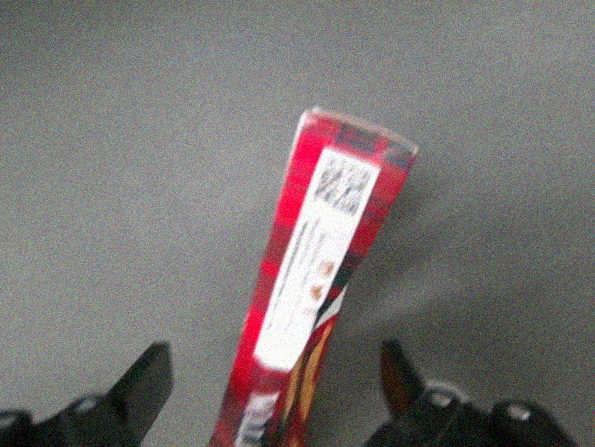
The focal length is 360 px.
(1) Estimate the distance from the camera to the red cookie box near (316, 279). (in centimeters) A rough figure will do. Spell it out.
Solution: eleven centimetres
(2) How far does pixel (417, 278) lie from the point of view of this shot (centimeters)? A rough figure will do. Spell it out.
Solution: twenty-two centimetres
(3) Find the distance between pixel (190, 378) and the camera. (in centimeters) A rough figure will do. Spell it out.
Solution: twenty-four centimetres
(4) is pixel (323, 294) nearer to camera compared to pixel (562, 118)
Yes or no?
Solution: yes
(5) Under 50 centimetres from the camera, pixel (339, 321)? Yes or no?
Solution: yes
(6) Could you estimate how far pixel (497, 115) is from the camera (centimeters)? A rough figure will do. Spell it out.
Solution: twenty-one centimetres
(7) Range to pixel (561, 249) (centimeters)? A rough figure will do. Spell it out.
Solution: twenty-one centimetres
